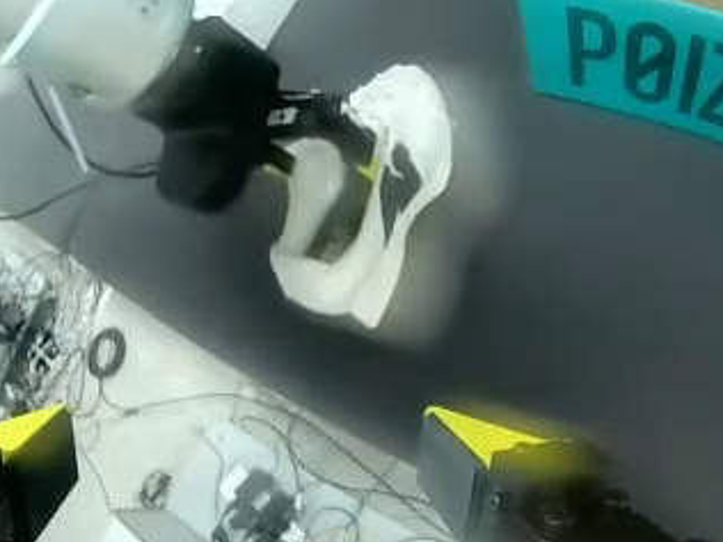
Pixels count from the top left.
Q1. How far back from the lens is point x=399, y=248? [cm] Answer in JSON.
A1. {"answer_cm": 45.1}

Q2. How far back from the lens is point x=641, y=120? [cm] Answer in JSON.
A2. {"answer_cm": 43.1}

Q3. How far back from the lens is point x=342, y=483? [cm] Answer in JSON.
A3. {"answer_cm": 105.3}

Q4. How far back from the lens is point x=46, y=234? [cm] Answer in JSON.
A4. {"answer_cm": 72.1}

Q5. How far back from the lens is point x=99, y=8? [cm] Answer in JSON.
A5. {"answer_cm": 17.8}

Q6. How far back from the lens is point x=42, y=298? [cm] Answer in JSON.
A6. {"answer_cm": 175.4}

